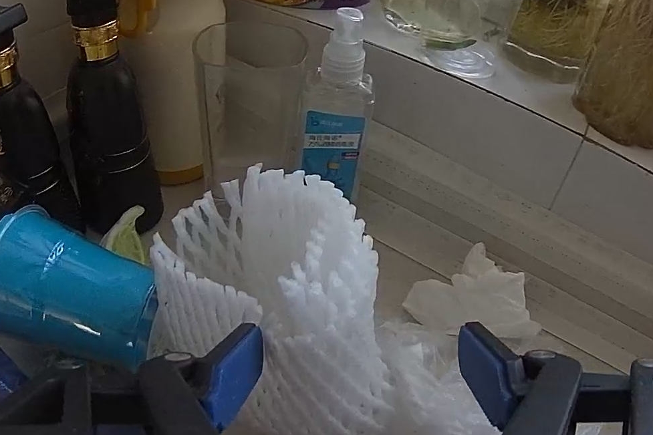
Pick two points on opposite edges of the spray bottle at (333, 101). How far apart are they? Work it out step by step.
Physical span ≈ 3.6 cm
Edge pixels: (304, 96), (372, 109)
Span in the image = sqrt((372 - 304)^2 + (109 - 96)^2) = 69 px
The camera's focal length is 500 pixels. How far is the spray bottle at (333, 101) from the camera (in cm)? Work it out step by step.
Distance = focal length * physical span / span in the image = 500 * 3.6 / 69 = 26.1 cm
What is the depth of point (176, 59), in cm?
25.1
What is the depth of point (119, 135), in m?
0.239
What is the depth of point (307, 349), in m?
0.143
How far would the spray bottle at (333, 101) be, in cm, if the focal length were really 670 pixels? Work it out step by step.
Distance = focal length * physical span / span in the image = 670 * 3.6 / 69 = 35.0 cm
